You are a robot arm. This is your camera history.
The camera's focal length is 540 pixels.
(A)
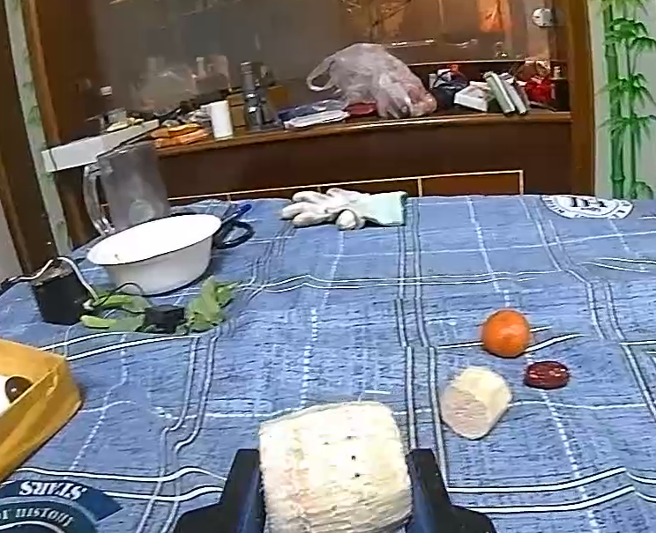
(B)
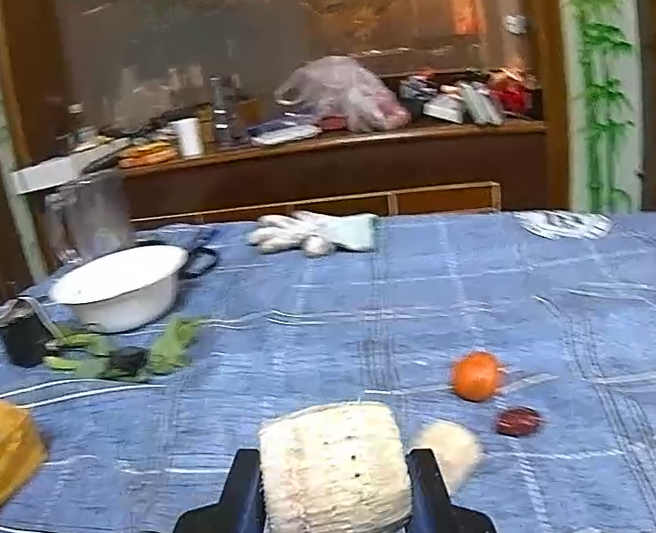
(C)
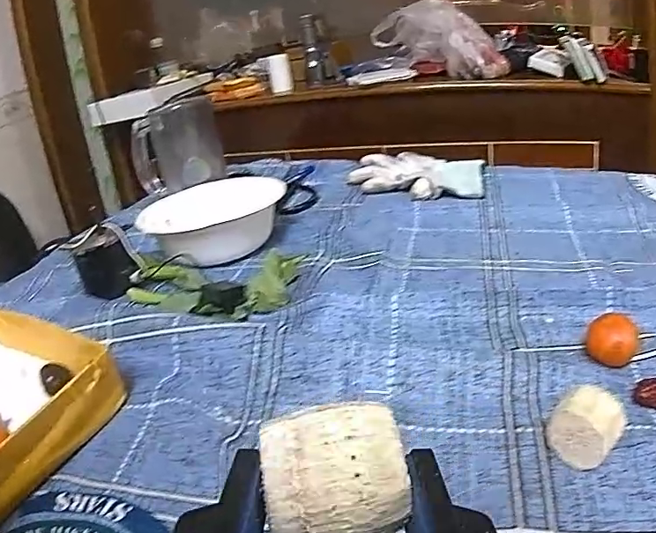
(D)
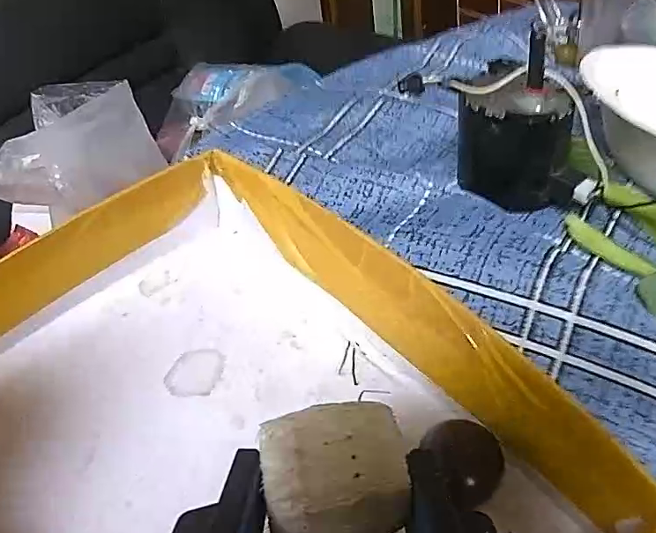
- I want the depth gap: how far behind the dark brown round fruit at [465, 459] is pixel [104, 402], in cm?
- About 4.7cm.
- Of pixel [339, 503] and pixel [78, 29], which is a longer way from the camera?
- Pixel [78, 29].
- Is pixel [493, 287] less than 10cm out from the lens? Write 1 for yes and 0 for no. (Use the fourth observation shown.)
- 0
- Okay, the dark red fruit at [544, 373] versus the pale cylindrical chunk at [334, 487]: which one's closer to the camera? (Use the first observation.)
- The pale cylindrical chunk.
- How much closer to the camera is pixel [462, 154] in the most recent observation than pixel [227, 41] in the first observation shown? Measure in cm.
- 95.8cm.
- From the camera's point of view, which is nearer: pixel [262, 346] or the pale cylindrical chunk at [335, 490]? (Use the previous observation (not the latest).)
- The pale cylindrical chunk at [335, 490].
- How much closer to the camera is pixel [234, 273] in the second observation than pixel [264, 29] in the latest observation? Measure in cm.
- 44.8cm.
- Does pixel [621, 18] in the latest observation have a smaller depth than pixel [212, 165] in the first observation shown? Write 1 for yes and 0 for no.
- 1
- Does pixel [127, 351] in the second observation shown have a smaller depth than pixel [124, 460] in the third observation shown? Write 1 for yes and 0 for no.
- 0
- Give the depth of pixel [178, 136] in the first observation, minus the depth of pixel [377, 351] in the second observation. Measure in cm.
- 71.0cm.
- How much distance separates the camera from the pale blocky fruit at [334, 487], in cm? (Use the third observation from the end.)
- About 10.2cm.
